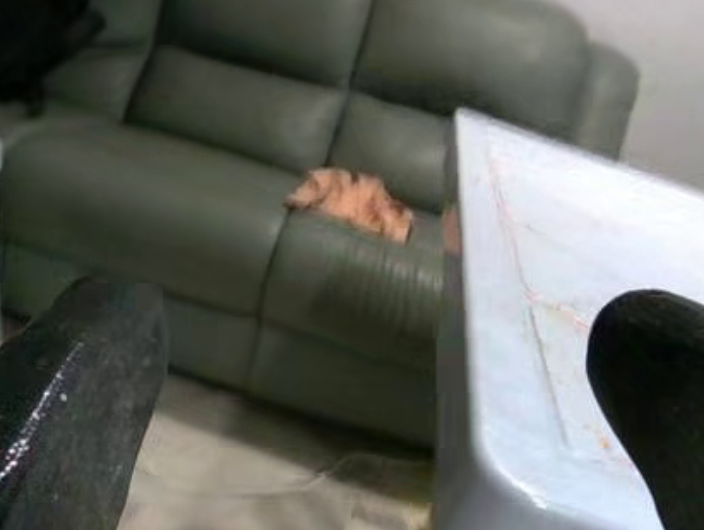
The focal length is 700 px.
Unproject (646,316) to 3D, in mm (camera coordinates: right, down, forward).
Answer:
(38, 7, 92)

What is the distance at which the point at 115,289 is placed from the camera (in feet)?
0.290

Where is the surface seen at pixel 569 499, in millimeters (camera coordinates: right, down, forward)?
(74, 80, 241)

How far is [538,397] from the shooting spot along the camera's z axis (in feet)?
0.987

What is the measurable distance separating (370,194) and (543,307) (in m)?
1.005

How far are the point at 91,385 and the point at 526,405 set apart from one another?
0.804 ft

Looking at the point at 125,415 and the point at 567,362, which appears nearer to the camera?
the point at 125,415

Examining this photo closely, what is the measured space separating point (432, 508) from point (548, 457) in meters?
0.048

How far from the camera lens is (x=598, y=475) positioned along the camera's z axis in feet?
0.857

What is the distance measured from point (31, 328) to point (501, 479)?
19.5 cm

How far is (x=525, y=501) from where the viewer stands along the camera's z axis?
234mm

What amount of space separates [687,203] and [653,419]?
0.817 metres

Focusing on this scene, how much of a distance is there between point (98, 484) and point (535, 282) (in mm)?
387

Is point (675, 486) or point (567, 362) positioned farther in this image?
point (567, 362)

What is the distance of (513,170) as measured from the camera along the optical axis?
27.58 inches

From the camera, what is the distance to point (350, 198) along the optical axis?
1340 millimetres

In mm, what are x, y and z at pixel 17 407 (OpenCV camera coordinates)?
(-31, 13, 64)

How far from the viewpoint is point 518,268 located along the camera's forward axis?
17.76 inches

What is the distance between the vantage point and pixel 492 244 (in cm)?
48.1

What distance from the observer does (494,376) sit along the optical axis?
0.306 metres

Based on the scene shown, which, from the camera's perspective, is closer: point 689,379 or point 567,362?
point 689,379
